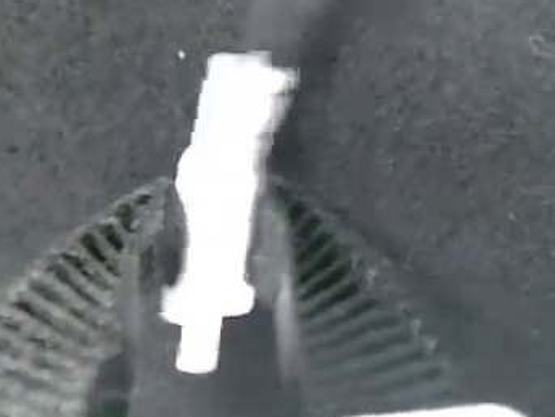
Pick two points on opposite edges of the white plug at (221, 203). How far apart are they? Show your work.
Actual size ≈ 5.3 cm
Edge pixels: (189, 373), (250, 52)
Apparent size = √((250 - 189)² + (373 - 52)²) = 327 px
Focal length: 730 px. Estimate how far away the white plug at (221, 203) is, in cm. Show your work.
Depth = focal length · actual size / apparent size = 730 · 5.3 / 327 = 11.8 cm
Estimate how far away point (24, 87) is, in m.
0.131
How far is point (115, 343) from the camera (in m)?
0.094
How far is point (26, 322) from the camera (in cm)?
9.6
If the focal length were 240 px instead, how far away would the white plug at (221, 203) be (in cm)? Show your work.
Depth = focal length · actual size / apparent size = 240 · 5.3 / 327 = 3.9 cm
